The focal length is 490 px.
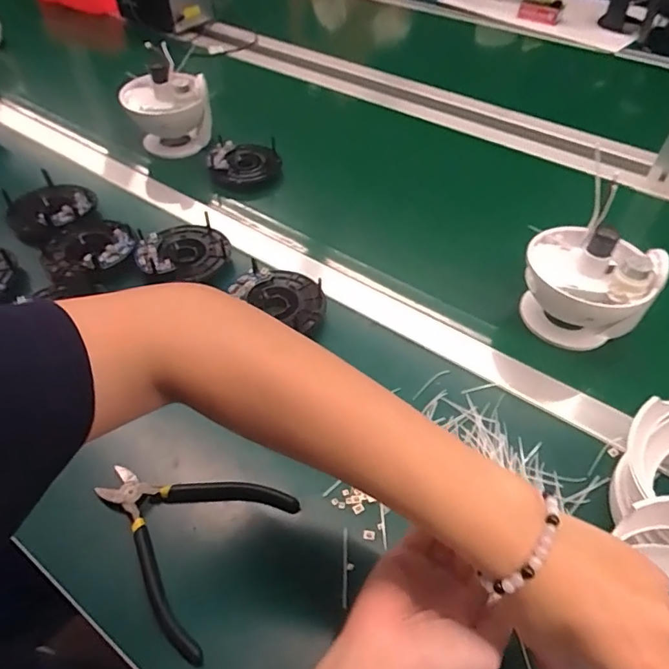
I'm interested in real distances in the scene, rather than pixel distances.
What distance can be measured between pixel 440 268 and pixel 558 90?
27.14 inches

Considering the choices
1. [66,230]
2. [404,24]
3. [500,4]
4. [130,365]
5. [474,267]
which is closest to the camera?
[130,365]

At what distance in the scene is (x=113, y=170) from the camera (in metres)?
0.706

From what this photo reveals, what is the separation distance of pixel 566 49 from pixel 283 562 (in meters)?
1.379

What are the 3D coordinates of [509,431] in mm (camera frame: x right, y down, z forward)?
(157, 87, 441)

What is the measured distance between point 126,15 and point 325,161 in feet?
1.948

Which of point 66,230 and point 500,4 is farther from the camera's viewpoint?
point 500,4

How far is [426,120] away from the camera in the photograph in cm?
85.5

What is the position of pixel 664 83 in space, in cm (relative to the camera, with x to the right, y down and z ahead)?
(75.1, -57.0, 111.7)

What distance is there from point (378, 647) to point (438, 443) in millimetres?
115

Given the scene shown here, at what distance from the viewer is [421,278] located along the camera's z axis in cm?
105.1

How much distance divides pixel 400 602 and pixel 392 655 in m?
0.030

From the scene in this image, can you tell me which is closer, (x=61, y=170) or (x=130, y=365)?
(x=130, y=365)

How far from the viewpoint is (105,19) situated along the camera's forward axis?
1137 mm

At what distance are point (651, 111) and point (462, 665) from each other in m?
1.353

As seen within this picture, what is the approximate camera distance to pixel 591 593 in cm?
22.9

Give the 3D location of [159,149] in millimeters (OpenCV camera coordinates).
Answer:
(-265, -279, 742)

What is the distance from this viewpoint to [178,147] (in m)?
0.745

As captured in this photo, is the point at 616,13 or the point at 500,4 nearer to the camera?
the point at 616,13

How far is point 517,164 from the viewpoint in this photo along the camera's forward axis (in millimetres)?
858

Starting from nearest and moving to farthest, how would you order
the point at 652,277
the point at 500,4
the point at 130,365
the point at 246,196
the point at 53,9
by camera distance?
the point at 130,365
the point at 652,277
the point at 246,196
the point at 53,9
the point at 500,4

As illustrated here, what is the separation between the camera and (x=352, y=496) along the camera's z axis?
1.281ft

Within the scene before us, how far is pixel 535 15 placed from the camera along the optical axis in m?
1.214
